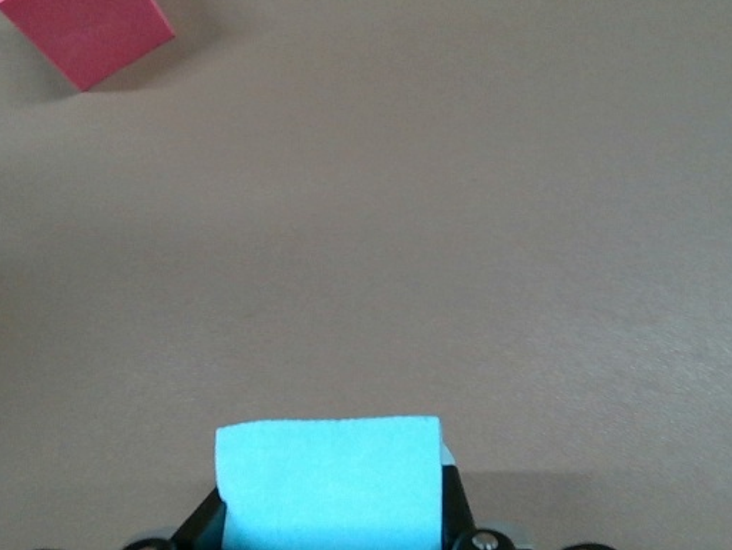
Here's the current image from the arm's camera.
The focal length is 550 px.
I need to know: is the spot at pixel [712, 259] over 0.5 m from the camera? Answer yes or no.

No.

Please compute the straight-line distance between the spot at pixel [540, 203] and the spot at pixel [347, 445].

About 0.149 m.

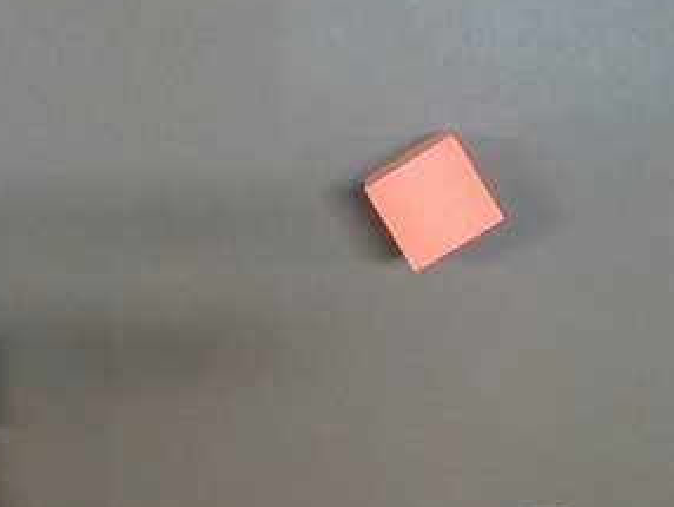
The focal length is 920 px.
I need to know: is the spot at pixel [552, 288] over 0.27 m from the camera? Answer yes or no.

Yes.

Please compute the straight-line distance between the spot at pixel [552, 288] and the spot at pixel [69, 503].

About 0.365 m.

